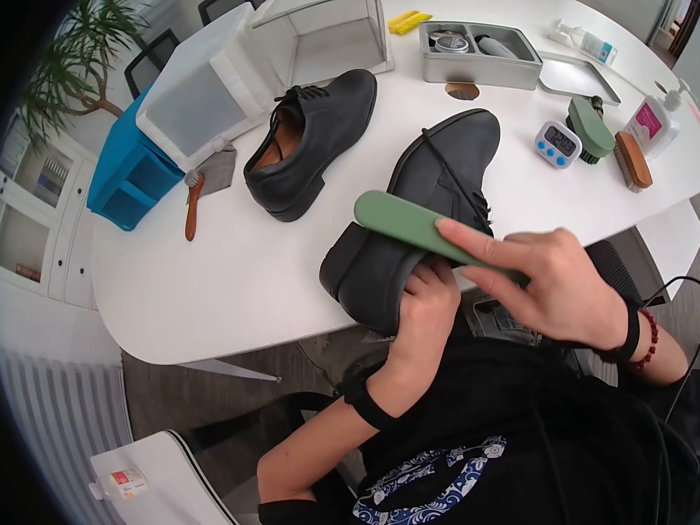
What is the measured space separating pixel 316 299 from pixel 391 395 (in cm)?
14.9

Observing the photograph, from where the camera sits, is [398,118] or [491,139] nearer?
[491,139]

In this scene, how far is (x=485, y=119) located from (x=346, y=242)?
0.22 meters

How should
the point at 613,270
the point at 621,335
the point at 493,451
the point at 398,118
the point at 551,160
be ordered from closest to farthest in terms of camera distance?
1. the point at 621,335
2. the point at 493,451
3. the point at 613,270
4. the point at 551,160
5. the point at 398,118

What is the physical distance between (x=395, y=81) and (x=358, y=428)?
1.765 feet

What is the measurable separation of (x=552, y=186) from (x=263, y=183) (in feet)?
1.26

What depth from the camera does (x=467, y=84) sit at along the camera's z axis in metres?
0.37

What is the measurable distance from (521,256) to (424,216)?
0.08 metres

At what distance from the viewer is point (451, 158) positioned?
24.2 centimetres

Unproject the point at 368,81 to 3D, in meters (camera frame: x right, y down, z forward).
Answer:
(0.019, -0.303, 0.376)

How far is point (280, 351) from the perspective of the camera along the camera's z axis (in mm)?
1059

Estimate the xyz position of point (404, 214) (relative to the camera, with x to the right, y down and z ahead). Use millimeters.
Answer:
(44, -39, 213)

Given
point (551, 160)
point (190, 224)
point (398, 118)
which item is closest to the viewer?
point (551, 160)

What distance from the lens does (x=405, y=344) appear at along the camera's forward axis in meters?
0.23

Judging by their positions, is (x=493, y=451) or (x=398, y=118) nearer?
(x=493, y=451)

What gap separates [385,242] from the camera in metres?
0.24

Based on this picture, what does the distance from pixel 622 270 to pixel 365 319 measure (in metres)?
0.36

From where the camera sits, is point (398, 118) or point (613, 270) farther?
point (398, 118)

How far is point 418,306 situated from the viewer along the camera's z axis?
22.5cm

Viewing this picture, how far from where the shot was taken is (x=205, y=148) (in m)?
0.45

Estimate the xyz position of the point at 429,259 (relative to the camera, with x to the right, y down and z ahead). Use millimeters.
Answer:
(85, -4, 283)

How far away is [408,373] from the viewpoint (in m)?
0.23

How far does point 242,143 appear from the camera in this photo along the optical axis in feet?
1.51
